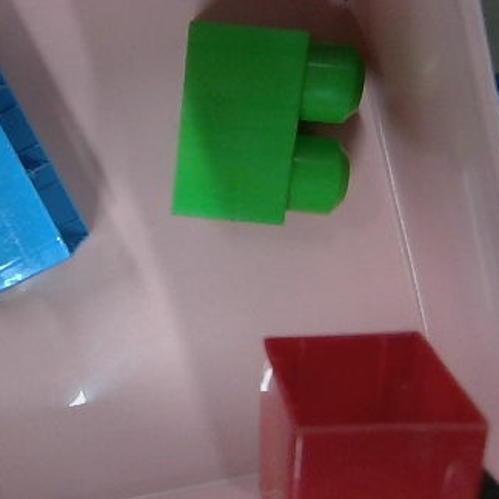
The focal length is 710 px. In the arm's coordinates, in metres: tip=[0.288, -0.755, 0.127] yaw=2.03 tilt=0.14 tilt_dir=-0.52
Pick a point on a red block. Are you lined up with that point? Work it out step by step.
Red block: at (371, 433)
Where the gripper would land: (222, 305)
Gap right in the image ≈ 0.028 m
Gap up in the image ≈ 0.028 m (measured parallel to the ground, though from here the point appears below the landing spot)
Image right, in the arm's axes = (cos(yaw), sin(yaw)) = (cos(2.03), sin(2.03)) = (-0.443, 0.896)
Image up, in the arm's axes = (-sin(yaw), cos(yaw)) = (-0.896, -0.443)
Move = gap right × image right + gap up × image up = 0.028 × (-0.443, 0.896) + 0.028 × (-0.896, -0.443) = (-0.037, 0.013) m
Goal = tip + move = (0.288, -0.755) + (-0.037, 0.013) = (0.251, -0.742) m
Length of the move = √((-0.037)² + 0.013²) = 0.039 m
Lined up (within 0.02 m)? 0.039 ≥ 0.02, so no
